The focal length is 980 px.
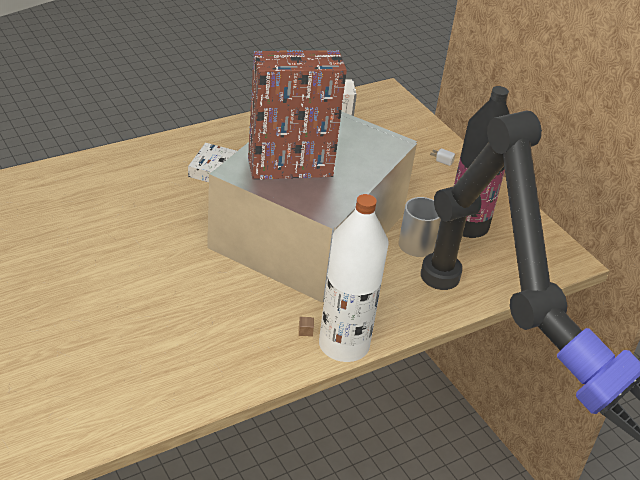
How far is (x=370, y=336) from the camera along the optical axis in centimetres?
163.3

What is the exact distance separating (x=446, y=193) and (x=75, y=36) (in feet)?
9.39

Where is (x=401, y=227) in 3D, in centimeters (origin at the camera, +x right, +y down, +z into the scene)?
(15.5, -2.4, 186.2)

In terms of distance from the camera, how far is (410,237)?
1.84 m

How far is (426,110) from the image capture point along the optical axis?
2263mm

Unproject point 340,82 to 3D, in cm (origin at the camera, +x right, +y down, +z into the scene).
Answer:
(3.4, -26.1, 161.5)

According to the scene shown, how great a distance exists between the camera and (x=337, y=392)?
9.050 ft

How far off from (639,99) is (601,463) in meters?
1.16

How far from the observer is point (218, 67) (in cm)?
404.2

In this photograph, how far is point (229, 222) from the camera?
175.6cm

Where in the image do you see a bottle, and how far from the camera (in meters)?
[353, 283], 1.523 meters

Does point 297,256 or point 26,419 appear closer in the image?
point 26,419

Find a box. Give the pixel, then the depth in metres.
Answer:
(295, 113), 1.639 metres

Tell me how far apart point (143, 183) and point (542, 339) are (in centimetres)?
106.4

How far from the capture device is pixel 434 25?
450.1 cm

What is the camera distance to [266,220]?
5.587 feet

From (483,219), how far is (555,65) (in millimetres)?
436

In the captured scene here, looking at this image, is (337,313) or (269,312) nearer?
(337,313)

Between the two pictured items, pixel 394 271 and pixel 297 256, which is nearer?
pixel 297 256
